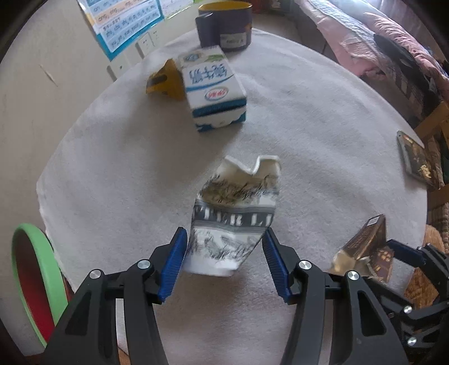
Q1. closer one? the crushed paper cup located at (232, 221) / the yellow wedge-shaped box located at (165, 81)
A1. crushed paper cup

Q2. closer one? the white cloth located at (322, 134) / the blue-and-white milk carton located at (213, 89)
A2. blue-and-white milk carton

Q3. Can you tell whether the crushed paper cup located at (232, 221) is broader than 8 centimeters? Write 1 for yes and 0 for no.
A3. 0

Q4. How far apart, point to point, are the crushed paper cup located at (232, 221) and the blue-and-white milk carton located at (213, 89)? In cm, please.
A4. 11.7

